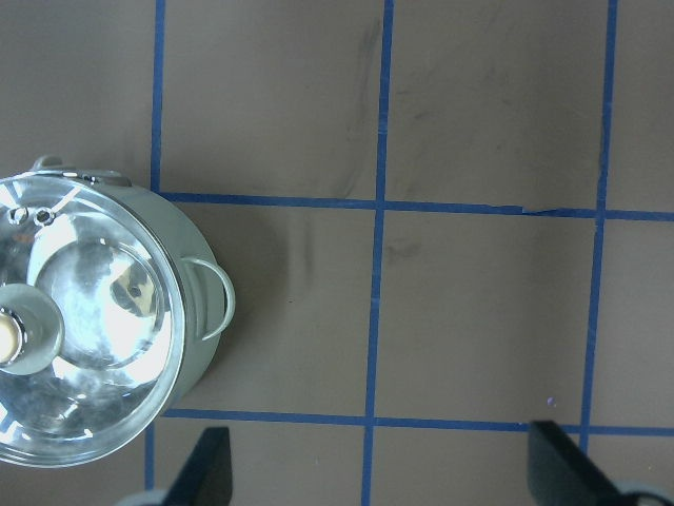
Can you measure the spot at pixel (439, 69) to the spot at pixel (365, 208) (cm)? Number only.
16.6

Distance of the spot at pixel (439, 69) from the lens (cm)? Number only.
51.4

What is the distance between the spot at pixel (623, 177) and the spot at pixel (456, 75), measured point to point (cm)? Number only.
21.0

